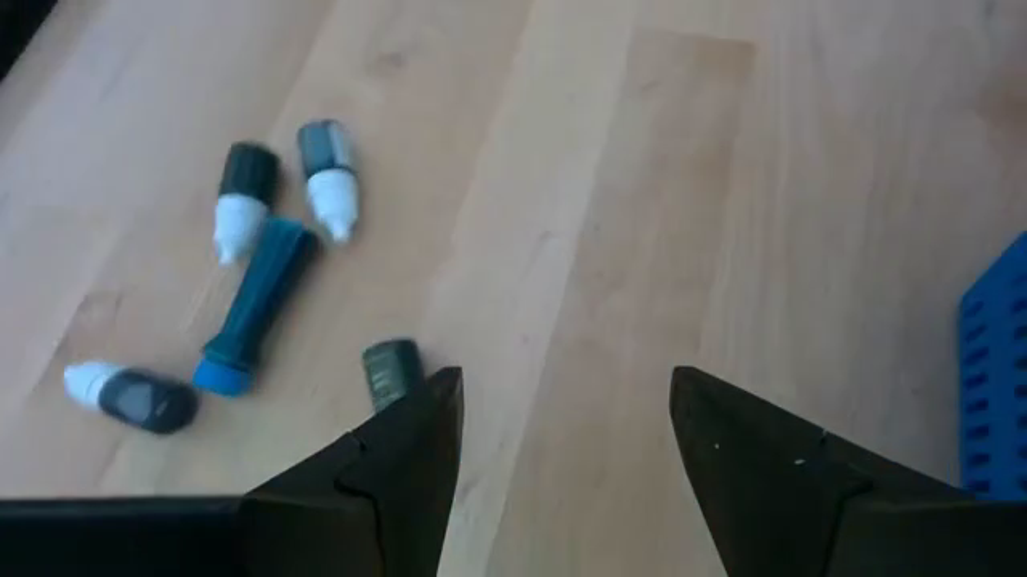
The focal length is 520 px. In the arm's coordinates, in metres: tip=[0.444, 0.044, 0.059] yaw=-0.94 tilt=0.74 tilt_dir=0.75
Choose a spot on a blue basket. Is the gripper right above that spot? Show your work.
Blue basket: pixel (992, 306)
Where the gripper would land: (571, 428)
Offset right in the image ≈ 0.122 m
Offset up in the image ≈ 0.028 m
Image right, in the arm's axes = (cos(yaw), sin(yaw)) = (cos(-0.94), sin(-0.94)) = (0.590, -0.808)
Image up, in the arm's axes = (-sin(yaw), cos(yaw)) = (0.808, 0.590)
Move = offset right × image right + offset up × image up = 0.122 × (0.590, -0.808) + 0.028 × (0.808, 0.590) = (0.095, -0.082) m
Target = tip + move = (0.444, 0.044) + (0.095, -0.082) = (0.539, -0.038) m
Distance to move = √(0.095² + (-0.082)²) = 0.125 m
Lined up (within 0.02 m)? 0.125 ≥ 0.02, so no
